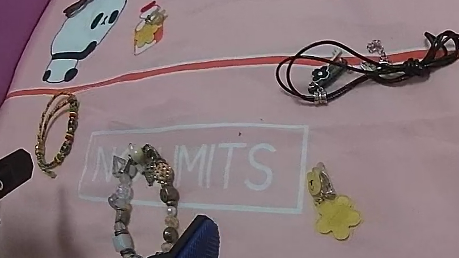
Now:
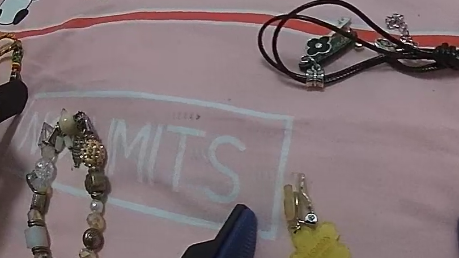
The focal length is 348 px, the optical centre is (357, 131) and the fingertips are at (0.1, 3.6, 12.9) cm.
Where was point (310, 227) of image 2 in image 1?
[330, 199]
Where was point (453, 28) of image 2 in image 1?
[421, 43]
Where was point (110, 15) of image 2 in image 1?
[158, 68]
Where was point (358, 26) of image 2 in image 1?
[347, 55]
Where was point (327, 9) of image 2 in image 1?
[322, 48]
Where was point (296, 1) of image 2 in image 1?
[299, 43]
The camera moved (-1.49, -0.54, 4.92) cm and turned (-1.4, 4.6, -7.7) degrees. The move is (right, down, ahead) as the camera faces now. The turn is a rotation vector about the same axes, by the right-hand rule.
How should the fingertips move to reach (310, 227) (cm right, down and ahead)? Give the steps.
Match in image 1: (330, 199)
Lens distortion: small
Without the rotation = (330, 199) rotated by (1.4, -4.6, 7.7) degrees = (294, 185)
Parallax in y = 185 - 227 = -42 px
Pixels from centre = 185 - 131 = 54 px
Depth = (focal length * move down - pixels from centre * move ahead) / parallax = (348 * (-0.54) - 54 * 4.92) / (-42) = (-187.92 - 265.68) / (-42) = -453.6 / (-42) = 10.8 cm
Right of the camera = (x - centre x) * depth / focal length = (310 - 357) * 10.8 / 348 = -1.5 cm
Down from the camera = (y - centre y) * depth / focal length = (227 - 131) * 10.8 / 348 = 3.0 cm
From the fingertips = (right, down, depth) - fingertips = (-1.5, 3.0, 10.8) - (0.1, 3.6, 12.9) = (-1.6, -0.6, -2.1) cm
Is that point where the fingertips would close? maybe
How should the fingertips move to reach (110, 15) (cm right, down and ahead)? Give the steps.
Match in image 1: (158, 68)
Lens distortion: too large to triangulate
Estimated depth ≈ 13.6 cm
Right of the camera ≈ -12.5 cm
Down from the camera ≈ -5.8 cm
From the fingertips = (right, down, depth) - fingertips = (-12.5, -5.8, 13.6) - (0.1, 3.6, 12.9) = (-12.6, -9.4, 0.7) cm
Is that point where the fingertips would close? no
